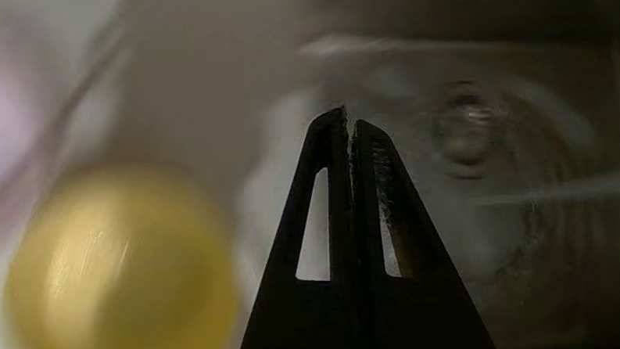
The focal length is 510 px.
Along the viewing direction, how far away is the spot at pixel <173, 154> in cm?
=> 32.7
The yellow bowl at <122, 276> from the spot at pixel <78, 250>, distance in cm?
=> 3.2
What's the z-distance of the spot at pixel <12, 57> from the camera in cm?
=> 30.4
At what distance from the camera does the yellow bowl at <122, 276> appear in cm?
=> 31.9
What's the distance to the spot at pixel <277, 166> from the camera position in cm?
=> 34.5
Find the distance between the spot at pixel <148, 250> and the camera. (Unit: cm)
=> 32.2
